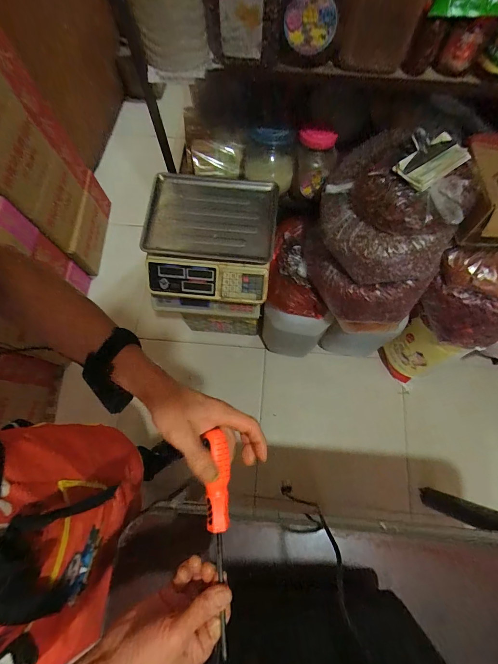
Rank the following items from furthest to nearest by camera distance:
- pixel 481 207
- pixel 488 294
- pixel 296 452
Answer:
pixel 296 452
pixel 488 294
pixel 481 207

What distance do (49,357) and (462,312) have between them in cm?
144.0

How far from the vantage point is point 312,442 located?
134.4 cm

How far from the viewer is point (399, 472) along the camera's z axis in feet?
4.02

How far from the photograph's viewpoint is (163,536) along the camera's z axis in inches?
20.28

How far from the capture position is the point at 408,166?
0.68 m

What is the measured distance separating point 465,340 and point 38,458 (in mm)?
1035

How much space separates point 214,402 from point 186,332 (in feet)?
3.45

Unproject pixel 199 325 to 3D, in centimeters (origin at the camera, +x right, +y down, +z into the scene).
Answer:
(-21.8, -2.8, 136.4)

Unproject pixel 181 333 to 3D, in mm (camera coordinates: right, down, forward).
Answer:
(-299, 7, 1386)

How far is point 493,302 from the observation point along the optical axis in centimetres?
80.5

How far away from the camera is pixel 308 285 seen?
927mm

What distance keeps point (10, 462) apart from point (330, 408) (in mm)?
1234

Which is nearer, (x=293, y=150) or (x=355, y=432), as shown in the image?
(x=293, y=150)

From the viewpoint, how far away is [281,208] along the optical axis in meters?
1.04

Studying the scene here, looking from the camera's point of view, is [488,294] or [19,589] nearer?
[19,589]

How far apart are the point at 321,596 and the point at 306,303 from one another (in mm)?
684

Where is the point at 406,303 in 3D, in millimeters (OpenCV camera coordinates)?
(411, -74, 815)

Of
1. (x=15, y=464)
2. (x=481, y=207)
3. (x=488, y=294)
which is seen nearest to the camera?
(x=15, y=464)

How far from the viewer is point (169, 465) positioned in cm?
115.5

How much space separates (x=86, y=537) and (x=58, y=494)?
0.294 ft

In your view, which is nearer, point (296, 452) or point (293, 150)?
point (293, 150)

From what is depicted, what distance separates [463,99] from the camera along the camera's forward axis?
0.82 meters
